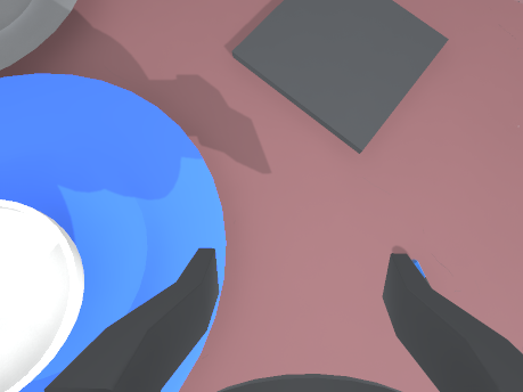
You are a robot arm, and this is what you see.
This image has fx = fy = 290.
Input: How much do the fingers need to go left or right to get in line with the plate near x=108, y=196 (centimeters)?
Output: 10.8 centimeters left
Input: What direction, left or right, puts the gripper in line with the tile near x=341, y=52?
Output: Right
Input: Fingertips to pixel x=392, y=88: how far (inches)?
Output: 5.4 inches
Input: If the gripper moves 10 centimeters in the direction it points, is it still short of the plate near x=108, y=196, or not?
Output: No
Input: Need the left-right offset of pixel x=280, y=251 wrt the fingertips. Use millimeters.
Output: 11 millimeters left
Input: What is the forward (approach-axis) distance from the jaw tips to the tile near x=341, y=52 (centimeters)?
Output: 12.1 centimeters
